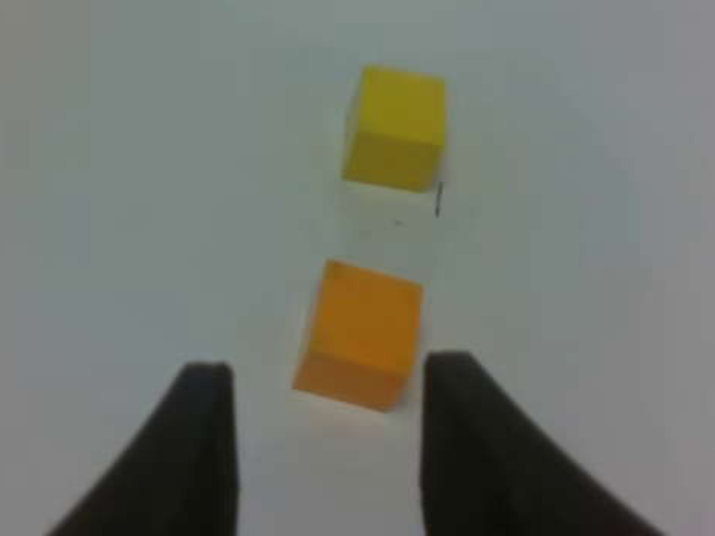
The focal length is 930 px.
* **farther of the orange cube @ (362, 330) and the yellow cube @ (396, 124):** the yellow cube
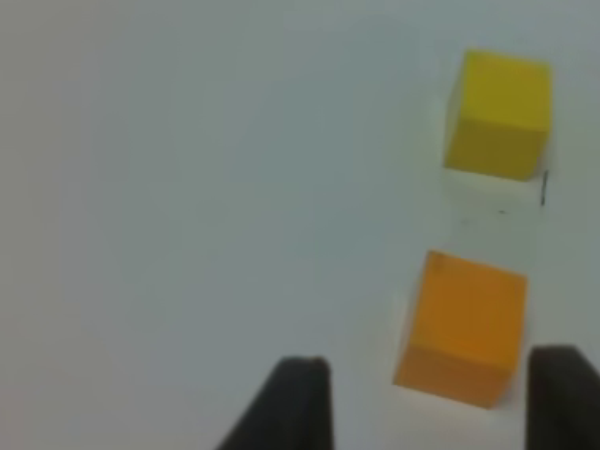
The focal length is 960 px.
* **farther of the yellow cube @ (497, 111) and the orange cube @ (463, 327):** the yellow cube
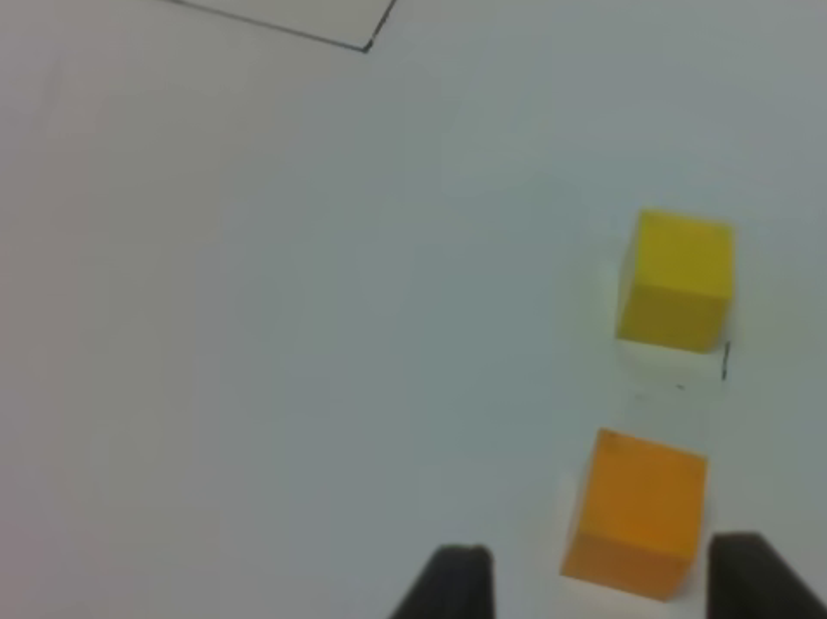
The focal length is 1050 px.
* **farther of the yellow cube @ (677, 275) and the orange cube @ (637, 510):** the yellow cube
